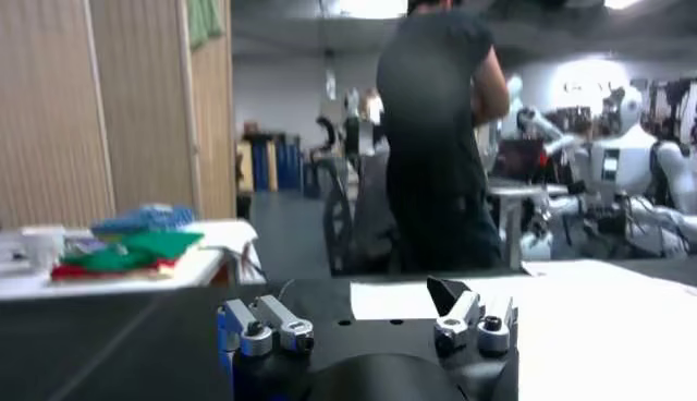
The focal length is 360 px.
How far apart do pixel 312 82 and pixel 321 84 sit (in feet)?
0.41

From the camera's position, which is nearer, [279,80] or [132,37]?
[132,37]

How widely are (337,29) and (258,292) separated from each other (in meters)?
4.44

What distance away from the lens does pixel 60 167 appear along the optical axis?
39.29 inches

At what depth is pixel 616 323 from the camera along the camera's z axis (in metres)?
0.46

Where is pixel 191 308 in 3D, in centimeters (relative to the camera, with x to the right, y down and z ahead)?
(-22.6, 15.4, 51.0)

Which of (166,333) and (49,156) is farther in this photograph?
(49,156)

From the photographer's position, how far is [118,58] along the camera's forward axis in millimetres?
1071

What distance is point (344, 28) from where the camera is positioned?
4.37 metres

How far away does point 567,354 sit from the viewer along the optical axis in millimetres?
403

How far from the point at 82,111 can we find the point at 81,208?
0.913 feet

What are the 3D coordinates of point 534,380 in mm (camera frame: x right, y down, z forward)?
(191, 185, 366)

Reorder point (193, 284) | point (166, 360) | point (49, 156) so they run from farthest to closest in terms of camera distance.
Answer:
point (49, 156), point (193, 284), point (166, 360)

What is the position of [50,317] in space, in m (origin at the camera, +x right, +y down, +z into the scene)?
(-0.414, 0.161, 0.491)

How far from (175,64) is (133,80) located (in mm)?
135

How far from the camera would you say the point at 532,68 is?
169.83 inches

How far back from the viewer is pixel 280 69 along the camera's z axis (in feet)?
14.62

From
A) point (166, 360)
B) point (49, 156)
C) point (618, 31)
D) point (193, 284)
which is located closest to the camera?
point (166, 360)

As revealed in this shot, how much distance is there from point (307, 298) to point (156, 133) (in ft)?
2.95

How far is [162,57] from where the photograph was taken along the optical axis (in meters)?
1.12

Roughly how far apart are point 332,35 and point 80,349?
4544 mm

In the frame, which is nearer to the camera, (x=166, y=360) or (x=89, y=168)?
(x=166, y=360)

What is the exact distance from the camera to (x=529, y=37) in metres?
4.26
